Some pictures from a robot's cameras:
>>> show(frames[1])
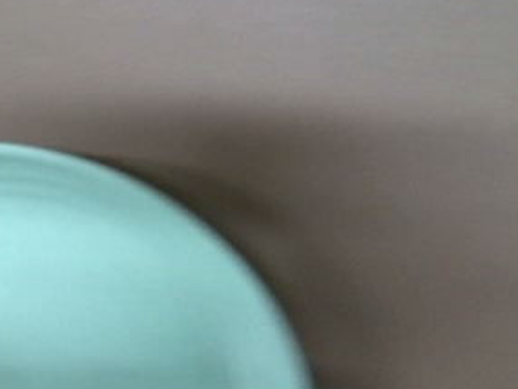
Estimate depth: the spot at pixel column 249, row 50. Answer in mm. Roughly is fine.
217
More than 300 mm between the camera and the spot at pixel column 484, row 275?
no
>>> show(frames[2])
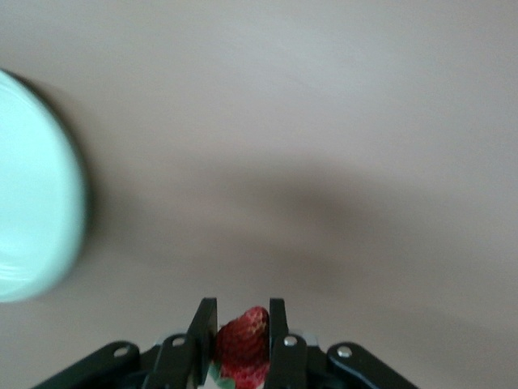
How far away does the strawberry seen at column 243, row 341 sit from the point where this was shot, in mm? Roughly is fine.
135
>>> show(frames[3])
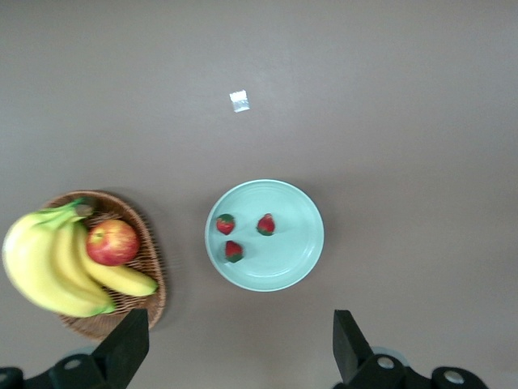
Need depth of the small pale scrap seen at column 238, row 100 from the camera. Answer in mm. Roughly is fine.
507
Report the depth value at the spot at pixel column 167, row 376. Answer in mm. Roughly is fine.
616
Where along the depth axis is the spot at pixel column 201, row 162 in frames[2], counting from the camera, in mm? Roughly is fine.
237
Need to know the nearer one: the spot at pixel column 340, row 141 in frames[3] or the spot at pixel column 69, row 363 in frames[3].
spot at pixel column 69, row 363 in frames[3]
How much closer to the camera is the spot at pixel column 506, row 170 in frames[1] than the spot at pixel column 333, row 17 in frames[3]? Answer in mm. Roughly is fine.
255
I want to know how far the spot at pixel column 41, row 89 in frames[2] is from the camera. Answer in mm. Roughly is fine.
243
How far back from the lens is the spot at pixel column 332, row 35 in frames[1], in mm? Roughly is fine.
216
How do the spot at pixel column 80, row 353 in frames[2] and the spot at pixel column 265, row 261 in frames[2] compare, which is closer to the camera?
spot at pixel column 265, row 261 in frames[2]
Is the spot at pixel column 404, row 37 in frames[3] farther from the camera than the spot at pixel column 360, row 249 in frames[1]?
yes
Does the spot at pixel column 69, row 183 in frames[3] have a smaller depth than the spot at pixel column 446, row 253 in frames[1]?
no
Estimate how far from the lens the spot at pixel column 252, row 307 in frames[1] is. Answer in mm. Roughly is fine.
210
